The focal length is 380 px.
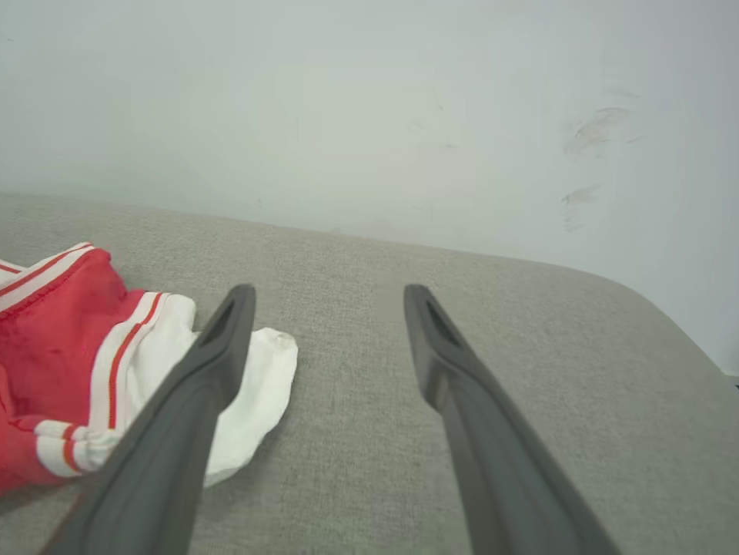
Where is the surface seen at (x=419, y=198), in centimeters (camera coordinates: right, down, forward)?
(7.6, -12.1, 58.4)

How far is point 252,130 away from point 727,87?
0.63 m

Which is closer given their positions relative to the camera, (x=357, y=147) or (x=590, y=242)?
(x=357, y=147)

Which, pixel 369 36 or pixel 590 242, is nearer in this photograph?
pixel 369 36

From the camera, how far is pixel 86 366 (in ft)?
0.62

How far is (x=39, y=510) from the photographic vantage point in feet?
0.46

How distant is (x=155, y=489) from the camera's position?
0.187 feet

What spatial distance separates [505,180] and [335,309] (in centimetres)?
39.8

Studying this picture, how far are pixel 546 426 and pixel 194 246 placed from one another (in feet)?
1.00

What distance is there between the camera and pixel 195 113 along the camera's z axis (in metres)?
0.51

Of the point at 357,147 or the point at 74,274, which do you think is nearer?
the point at 74,274

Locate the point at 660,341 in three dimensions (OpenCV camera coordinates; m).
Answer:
(0.247, 0.054, 0.341)

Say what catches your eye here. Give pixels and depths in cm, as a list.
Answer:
- pale wall [328, 100]: 50.8 cm

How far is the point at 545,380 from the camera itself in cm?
26.6

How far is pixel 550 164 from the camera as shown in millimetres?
558

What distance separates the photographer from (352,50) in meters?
0.48

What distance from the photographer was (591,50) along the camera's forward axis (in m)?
0.48

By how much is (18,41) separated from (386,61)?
0.52 metres
